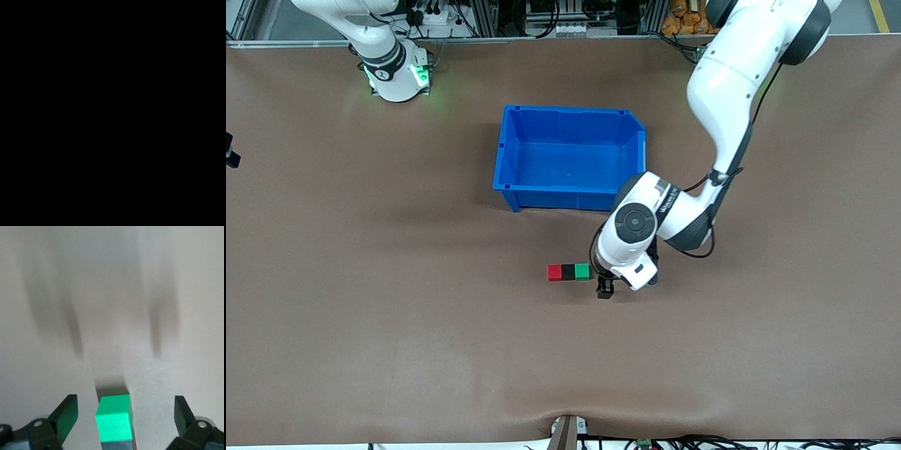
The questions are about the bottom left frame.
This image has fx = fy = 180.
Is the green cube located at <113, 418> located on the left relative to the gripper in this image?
yes
